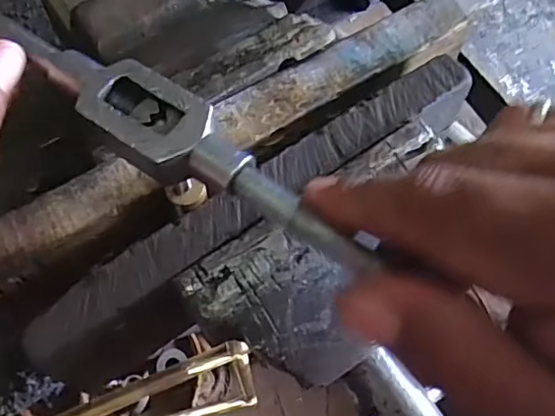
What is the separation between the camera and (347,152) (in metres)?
0.234

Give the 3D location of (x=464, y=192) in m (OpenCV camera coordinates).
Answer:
(0.043, -0.003, 0.134)

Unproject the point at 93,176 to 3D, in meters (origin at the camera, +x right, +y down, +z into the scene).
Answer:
(-0.074, -0.013, 0.229)

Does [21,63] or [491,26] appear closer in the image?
[21,63]

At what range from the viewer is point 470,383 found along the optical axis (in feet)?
0.440

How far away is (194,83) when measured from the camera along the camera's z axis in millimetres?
251

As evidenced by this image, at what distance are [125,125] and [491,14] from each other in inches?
46.37

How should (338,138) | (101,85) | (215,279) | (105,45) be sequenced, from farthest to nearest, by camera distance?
(105,45) > (338,138) > (215,279) > (101,85)

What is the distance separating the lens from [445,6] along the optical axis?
0.274 meters

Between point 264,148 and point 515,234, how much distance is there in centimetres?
14.1

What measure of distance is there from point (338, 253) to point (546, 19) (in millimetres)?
1216

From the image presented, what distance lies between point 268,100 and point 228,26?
57 millimetres

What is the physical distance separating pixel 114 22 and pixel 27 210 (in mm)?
124

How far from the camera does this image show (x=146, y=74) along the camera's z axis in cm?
18.9

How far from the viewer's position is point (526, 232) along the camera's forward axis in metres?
0.126

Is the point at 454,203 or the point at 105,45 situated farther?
the point at 105,45

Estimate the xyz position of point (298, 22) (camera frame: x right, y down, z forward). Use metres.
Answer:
(0.009, -0.086, 0.267)

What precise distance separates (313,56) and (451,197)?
0.467 ft

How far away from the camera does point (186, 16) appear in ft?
0.977

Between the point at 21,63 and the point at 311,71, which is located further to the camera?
the point at 311,71

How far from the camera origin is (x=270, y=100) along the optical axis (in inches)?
9.75

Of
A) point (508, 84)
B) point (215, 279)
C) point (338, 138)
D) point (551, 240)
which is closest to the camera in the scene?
point (551, 240)

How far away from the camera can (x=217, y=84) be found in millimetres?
246
